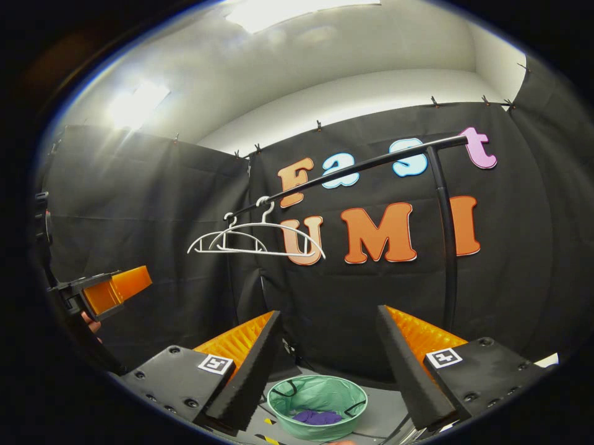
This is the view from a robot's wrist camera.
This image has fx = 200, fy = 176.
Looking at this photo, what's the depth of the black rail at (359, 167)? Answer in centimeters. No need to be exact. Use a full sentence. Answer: From the lens, the black rail at (359, 167) is about 36 cm away.
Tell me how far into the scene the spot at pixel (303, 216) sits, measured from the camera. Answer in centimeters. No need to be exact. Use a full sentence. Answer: The distance from the camera to the spot at pixel (303, 216) is 122 cm.
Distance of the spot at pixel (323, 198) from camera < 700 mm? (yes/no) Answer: no
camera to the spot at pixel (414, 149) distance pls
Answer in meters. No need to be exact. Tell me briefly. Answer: The spot at pixel (414, 149) sits 0.26 m from the camera.
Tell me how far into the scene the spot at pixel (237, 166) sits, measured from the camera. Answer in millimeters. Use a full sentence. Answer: From where the picture was taken, the spot at pixel (237, 166) is about 1549 mm away.
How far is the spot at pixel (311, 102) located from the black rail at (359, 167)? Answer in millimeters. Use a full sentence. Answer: The distance of the spot at pixel (311, 102) from the black rail at (359, 167) is about 1995 mm.
